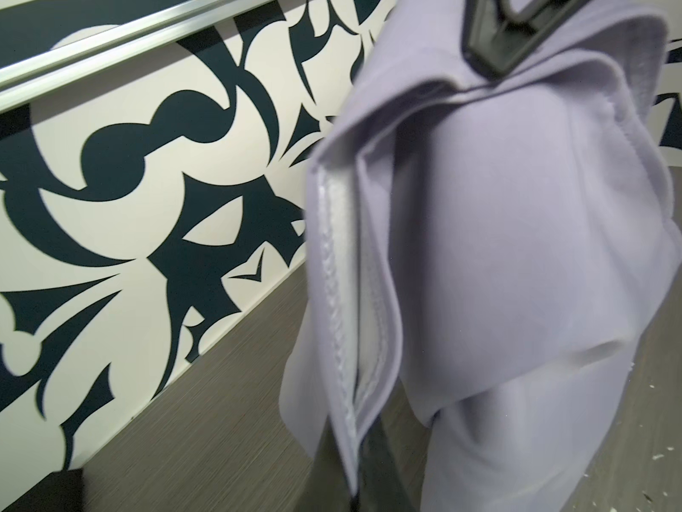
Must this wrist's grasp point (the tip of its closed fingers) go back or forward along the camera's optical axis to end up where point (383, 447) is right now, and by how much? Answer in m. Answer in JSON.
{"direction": "back", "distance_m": 0.027}

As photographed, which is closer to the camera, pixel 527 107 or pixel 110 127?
pixel 527 107

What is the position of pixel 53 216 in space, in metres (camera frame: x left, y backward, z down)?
(0.366, -0.377, -0.047)

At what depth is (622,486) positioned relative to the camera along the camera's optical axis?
0.24 meters

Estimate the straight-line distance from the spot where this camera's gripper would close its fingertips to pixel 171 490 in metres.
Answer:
0.42

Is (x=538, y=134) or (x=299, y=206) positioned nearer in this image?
(x=538, y=134)

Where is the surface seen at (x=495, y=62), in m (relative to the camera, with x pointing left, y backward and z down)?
(-0.043, -0.076, -0.050)

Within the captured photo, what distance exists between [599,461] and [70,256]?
2.093 feet

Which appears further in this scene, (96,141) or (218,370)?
(218,370)

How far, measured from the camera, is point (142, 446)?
1.416 ft

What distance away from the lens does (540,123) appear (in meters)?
0.08

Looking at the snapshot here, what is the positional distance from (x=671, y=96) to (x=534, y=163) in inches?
25.71

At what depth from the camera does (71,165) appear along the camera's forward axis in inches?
14.69

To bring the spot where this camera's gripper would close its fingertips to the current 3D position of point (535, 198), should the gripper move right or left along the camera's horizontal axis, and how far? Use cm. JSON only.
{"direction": "right", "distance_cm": 5.6}

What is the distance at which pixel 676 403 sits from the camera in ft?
0.86

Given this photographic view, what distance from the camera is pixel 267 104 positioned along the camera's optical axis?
1.673ft

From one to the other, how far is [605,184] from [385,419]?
0.31 metres

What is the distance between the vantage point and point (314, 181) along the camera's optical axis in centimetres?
6.5

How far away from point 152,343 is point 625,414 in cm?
63.1

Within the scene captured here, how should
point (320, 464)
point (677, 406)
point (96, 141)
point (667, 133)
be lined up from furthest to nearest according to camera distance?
point (667, 133)
point (96, 141)
point (677, 406)
point (320, 464)

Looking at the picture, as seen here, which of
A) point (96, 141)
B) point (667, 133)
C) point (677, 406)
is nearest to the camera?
point (677, 406)

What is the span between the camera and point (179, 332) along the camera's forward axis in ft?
1.70

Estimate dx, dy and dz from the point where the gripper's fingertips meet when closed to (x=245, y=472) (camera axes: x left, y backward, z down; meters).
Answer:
(0.117, -0.262, 0.195)

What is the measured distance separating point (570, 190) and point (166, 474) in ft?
1.68

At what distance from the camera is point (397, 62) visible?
7.0cm

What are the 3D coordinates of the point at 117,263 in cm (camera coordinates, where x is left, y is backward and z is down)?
(32.9, -43.5, 0.9)

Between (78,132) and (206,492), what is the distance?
1.455ft
